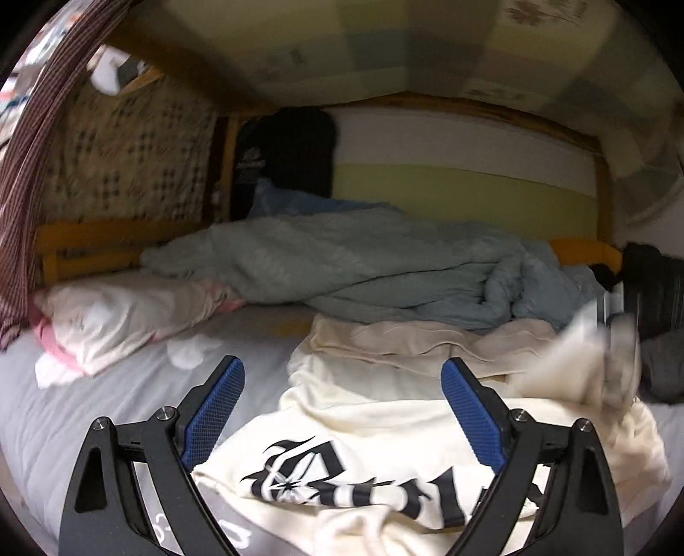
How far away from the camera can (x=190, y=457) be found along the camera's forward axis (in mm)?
54

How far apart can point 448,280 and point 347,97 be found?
0.901 meters

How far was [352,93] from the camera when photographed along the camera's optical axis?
899 mm

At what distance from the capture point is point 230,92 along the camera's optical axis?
92.9cm

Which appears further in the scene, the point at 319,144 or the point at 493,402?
the point at 319,144

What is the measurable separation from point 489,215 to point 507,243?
1.218ft

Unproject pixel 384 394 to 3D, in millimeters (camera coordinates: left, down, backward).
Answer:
(-62, 147, -325)

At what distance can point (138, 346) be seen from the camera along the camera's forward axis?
36.0 centimetres

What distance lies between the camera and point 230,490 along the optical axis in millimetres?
149

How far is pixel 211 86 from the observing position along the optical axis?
2.718ft

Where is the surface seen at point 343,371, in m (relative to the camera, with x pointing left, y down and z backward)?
(-0.006, 0.133, -0.385)

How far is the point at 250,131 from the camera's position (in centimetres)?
110.4

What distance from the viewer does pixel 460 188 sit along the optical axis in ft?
3.401

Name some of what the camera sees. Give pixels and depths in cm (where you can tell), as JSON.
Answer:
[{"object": "grey sheet", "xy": [98, 411]}, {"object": "back wall", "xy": [462, 171], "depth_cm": 102.3}, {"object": "checked cloth panel", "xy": [128, 158]}, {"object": "patchwork canopy", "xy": [385, 47]}]

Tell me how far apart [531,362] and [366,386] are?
285 mm

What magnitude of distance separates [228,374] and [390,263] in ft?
2.104

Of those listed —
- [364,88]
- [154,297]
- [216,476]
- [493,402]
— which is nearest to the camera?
[493,402]

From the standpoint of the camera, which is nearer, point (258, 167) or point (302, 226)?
point (302, 226)
